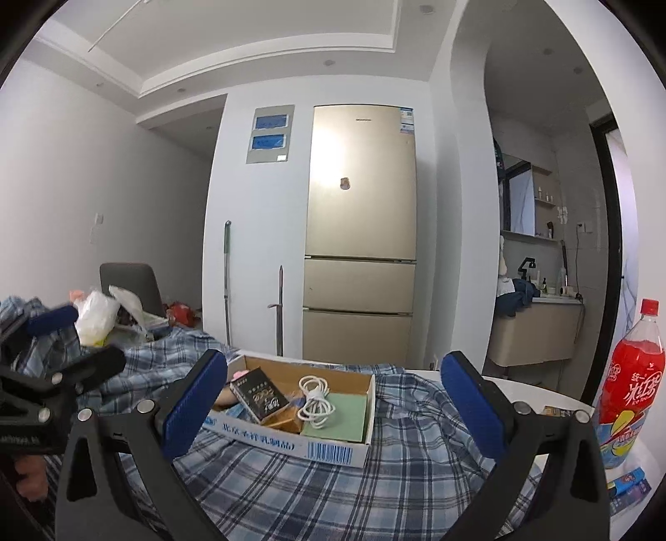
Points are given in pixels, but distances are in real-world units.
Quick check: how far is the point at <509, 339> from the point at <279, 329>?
131.9 cm

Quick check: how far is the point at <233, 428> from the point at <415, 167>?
122.0 cm

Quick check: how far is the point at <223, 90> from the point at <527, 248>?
282.3 cm

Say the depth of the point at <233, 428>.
24.8 cm

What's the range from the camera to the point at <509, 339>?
115.2 cm

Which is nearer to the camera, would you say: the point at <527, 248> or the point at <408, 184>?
The point at <408, 184>

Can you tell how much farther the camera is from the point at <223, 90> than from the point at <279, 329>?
26.4 cm

